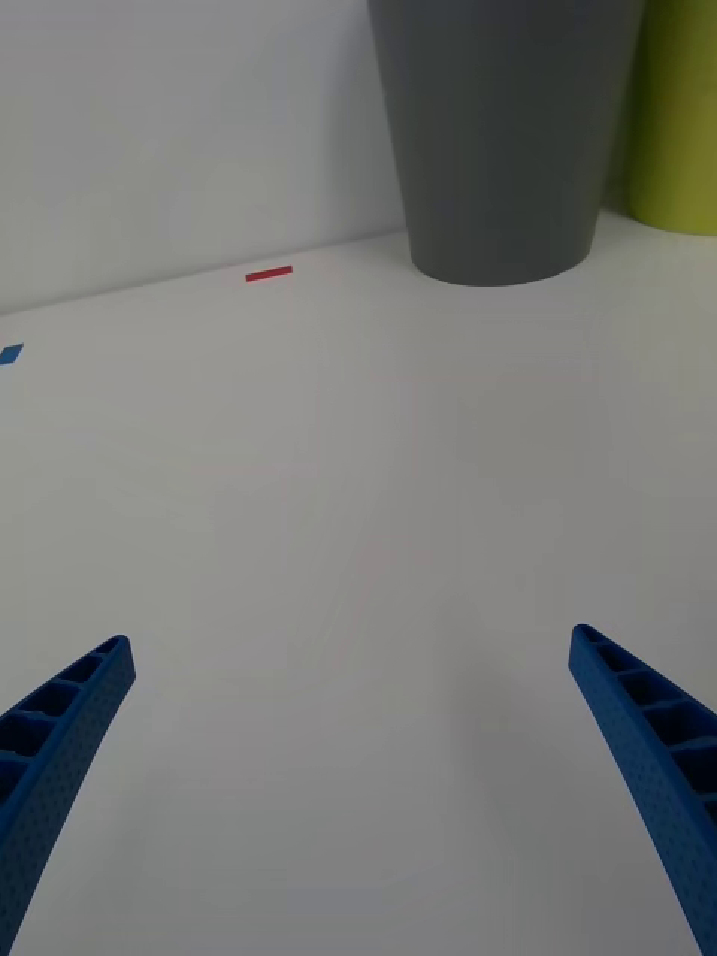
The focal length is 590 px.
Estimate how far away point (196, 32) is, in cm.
47.7
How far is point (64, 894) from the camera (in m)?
0.177
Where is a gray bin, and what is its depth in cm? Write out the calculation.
Pixel: (501, 141)
Endpoints: (393, 142), (611, 142)
Span in the image = 611 − 393 = 218 px
Actual span ≈ 16.2 cm
Depth = focal length × actual span ÷ span in the image = 590 × 16.2 ÷ 218 = 43.8 cm
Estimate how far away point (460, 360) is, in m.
0.398
